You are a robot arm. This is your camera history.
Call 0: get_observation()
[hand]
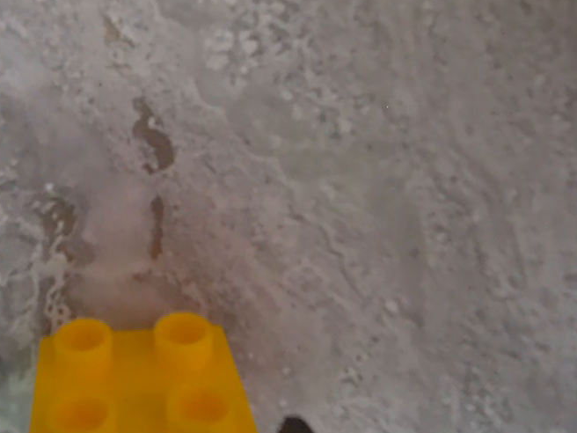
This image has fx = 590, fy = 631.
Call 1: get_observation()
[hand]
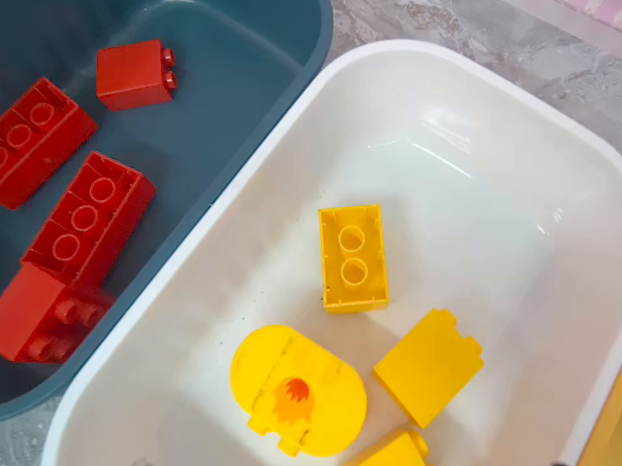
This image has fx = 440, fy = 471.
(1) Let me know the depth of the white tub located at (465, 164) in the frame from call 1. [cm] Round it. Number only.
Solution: 24
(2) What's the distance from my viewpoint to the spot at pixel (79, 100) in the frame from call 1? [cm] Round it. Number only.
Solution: 29
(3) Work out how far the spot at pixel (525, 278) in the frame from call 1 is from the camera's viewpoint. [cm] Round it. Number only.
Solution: 23
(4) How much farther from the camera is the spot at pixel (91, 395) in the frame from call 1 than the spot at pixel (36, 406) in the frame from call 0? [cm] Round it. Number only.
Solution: 9
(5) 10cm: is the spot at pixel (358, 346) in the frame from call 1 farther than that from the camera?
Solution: yes
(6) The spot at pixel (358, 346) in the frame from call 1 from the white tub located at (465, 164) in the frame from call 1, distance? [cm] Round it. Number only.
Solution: 11
